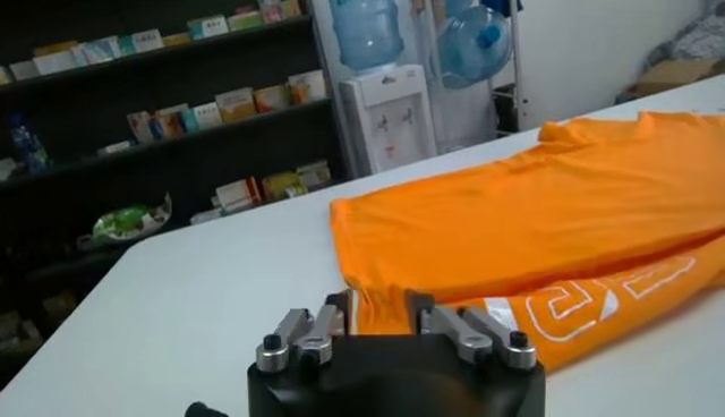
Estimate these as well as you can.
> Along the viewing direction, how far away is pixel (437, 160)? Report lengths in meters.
Looks like 0.587m.
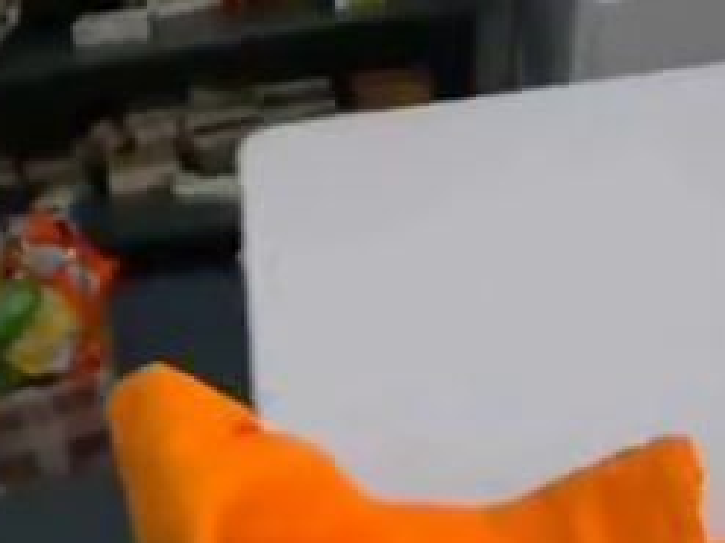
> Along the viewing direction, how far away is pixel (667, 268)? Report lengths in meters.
Looks like 0.519m.
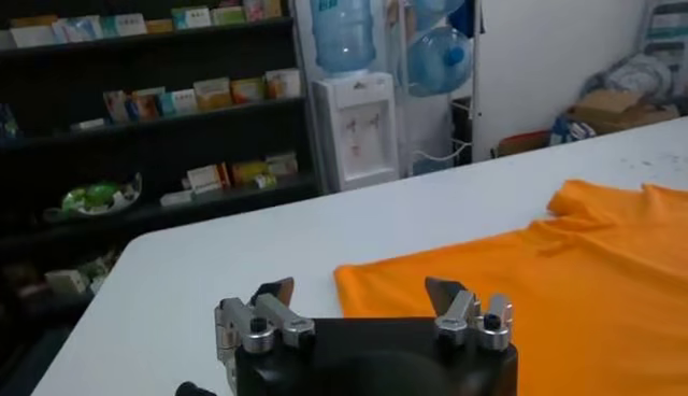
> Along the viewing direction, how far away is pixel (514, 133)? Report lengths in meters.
Looks like 2.177m.
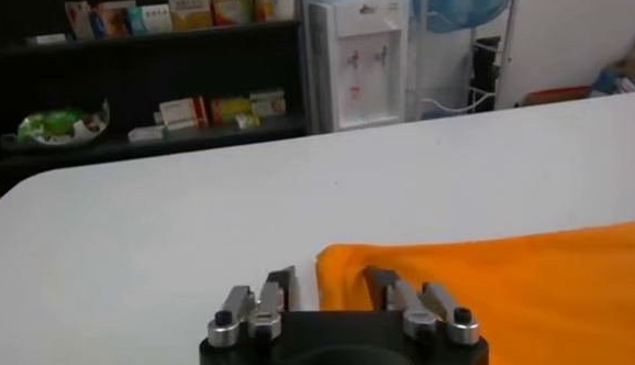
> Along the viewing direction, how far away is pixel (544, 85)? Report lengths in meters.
Looks like 1.899m.
